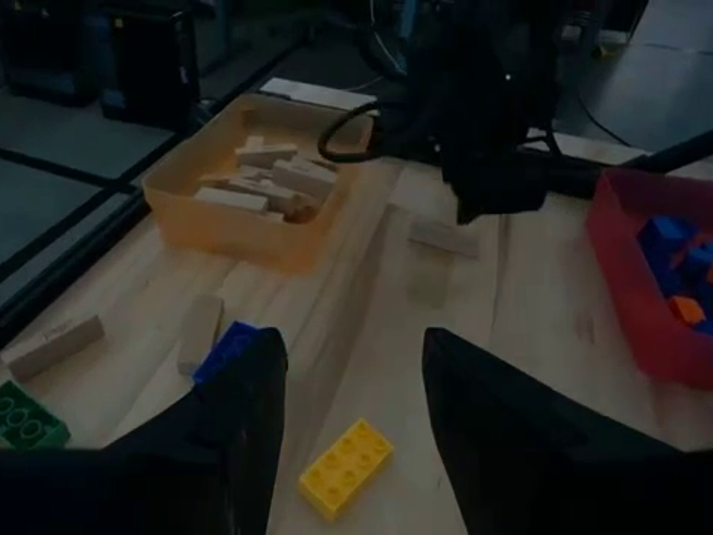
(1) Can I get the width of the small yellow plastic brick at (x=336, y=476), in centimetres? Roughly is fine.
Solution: 3 cm
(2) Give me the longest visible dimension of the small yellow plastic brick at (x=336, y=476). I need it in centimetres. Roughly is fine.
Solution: 7 cm
